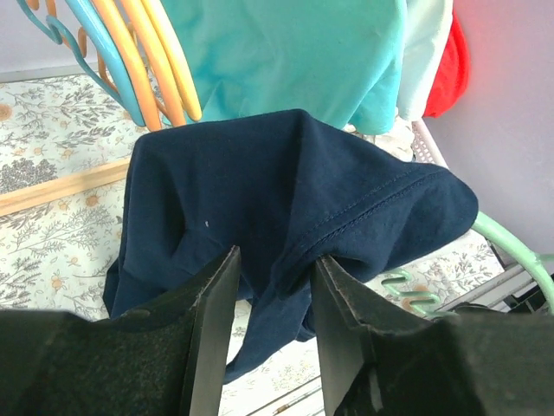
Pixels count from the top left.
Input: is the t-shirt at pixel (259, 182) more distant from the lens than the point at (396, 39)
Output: No.
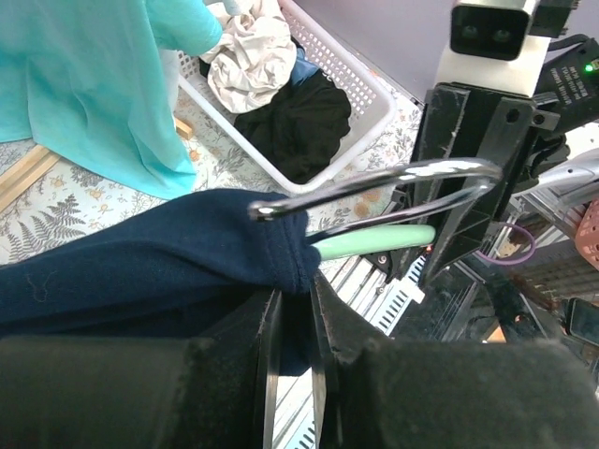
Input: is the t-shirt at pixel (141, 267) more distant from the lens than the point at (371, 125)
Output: No.
